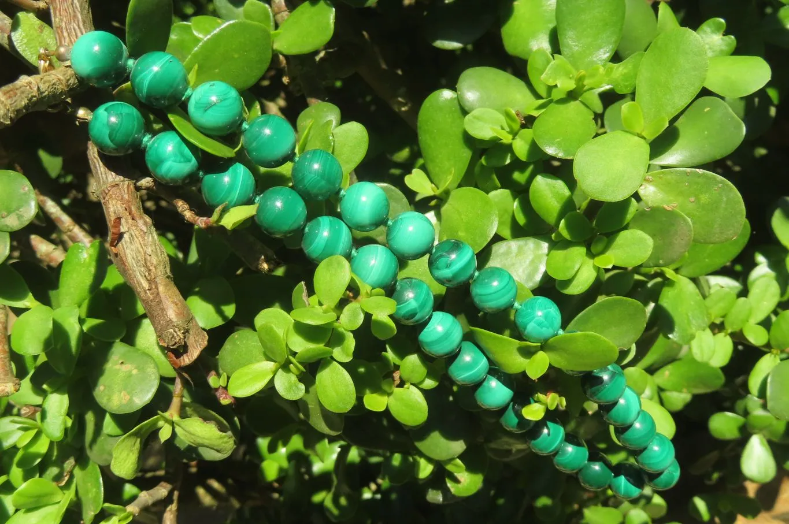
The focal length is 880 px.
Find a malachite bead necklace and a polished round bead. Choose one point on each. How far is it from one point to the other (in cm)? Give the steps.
Malachite bead necklace: pixel (369, 258), depth ~ 18.7 cm
Polished round bead: pixel (159, 80), depth ~ 18.0 cm
Difference across the image ~ 5.6 cm
Depth difference = 18.7 - 18.0 = 0.7 cm
Total distance = sqrt(difference across the image**2 + depth difference**2) = sqrt(5.6**2 + 0.7**2) = 5.6 cm
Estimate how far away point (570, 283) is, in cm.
19.3
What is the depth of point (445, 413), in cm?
22.1
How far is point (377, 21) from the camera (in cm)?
24.1
